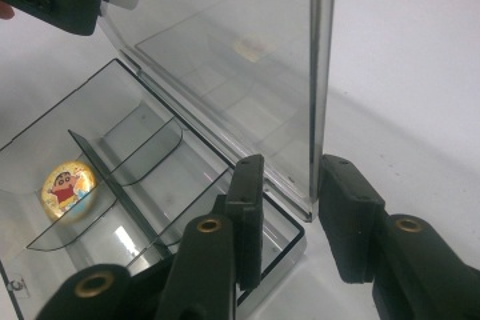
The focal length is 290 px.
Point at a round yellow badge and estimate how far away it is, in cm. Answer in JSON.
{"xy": [70, 183], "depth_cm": 20.6}
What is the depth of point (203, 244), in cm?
6.2
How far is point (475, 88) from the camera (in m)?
0.190
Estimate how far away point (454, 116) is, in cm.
18.5
